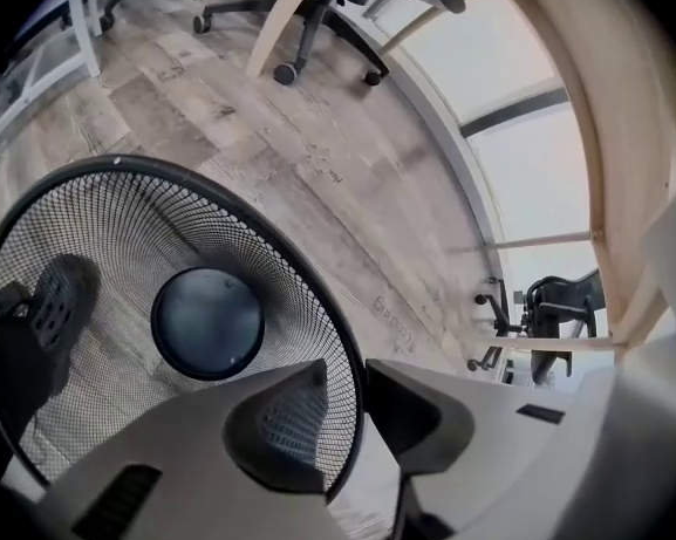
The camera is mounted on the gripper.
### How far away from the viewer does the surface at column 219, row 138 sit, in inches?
10.5 inches

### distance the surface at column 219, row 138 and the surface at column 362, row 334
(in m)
0.530 meters

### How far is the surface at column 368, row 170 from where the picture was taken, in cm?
45.1 centimeters

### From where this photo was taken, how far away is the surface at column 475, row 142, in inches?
31.2 inches

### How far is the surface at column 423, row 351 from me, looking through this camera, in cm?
54.9 centimeters

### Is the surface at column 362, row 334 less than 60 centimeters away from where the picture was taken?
yes

